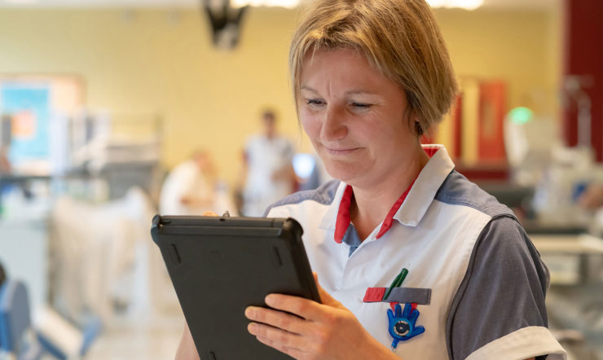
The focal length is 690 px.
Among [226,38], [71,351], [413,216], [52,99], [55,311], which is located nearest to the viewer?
[413,216]

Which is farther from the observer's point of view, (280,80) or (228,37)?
(280,80)

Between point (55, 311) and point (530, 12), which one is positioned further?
point (530, 12)

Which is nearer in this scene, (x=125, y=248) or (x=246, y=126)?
(x=125, y=248)

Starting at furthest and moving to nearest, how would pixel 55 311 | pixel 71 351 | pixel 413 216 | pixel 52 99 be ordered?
pixel 52 99 > pixel 55 311 > pixel 71 351 > pixel 413 216

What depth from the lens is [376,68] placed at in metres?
0.92

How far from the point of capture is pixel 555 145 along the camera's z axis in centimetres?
495

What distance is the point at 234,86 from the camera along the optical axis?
10.9 m

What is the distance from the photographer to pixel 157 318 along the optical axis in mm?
5145

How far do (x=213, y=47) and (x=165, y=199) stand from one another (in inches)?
208

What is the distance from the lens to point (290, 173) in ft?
23.6

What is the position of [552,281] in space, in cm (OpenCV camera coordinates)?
(117, 47, 322)

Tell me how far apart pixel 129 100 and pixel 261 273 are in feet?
34.1

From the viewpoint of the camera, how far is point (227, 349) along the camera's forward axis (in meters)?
0.97

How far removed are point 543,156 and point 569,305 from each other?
187 cm

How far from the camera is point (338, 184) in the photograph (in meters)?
1.20

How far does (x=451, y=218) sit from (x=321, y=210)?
26 cm

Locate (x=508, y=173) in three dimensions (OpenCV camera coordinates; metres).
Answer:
(1.94, -0.06, 6.52)

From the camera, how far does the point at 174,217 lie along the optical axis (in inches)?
34.0

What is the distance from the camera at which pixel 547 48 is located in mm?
11172

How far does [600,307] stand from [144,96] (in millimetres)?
9033

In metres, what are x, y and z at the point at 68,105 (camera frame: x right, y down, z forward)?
(-3.64, -1.17, 10.84)

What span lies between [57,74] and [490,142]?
6881 millimetres
